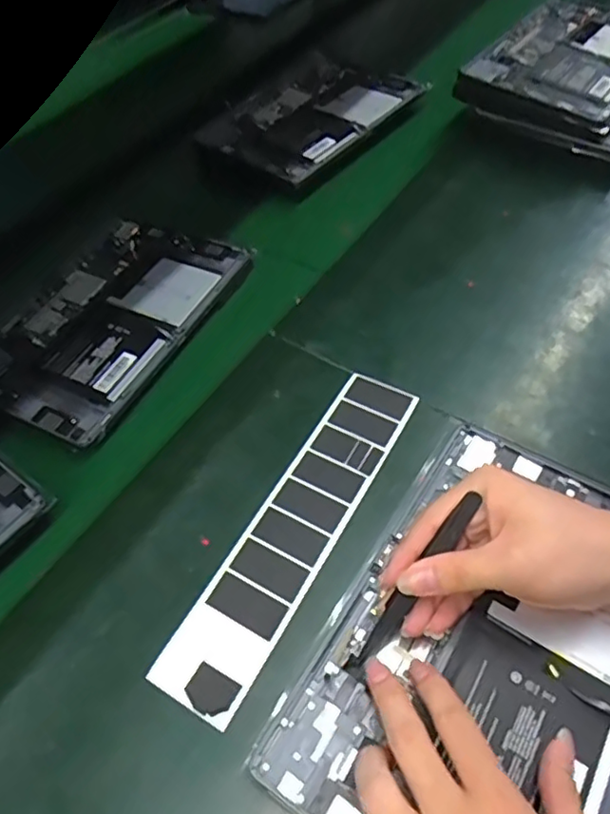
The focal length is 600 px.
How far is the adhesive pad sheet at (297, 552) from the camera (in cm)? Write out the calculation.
Edges: (377, 381), (184, 707)
Physical span ≈ 26.4 cm
Span in pixels = √((377 − 184)² + (707 − 381)²) = 379 px
Distance from the camera = focal length × physical span / span in pixels = 600 × 26.4 / 379 = 41.8 cm
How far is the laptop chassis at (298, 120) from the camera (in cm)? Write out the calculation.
Edges: (196, 141), (428, 87)
Physical span ≈ 28.2 cm
Span in pixels = √((428 − 196)² + (141 − 87)²) = 238 px
Distance from the camera = focal length × physical span / span in pixels = 600 × 28.2 / 238 = 71.1 cm
